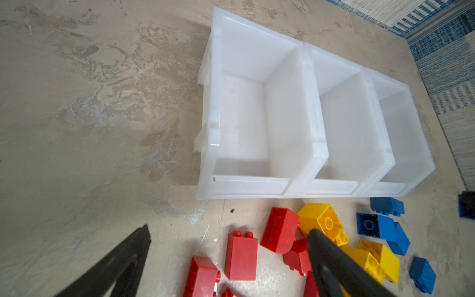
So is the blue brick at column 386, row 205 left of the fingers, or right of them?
right
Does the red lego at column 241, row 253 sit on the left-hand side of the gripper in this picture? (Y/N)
N
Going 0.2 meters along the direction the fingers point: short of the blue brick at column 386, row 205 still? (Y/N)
N
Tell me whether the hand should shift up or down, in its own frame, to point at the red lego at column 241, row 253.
down
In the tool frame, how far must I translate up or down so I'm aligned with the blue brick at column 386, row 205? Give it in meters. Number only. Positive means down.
0.120
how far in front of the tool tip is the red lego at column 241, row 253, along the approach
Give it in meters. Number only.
0.051
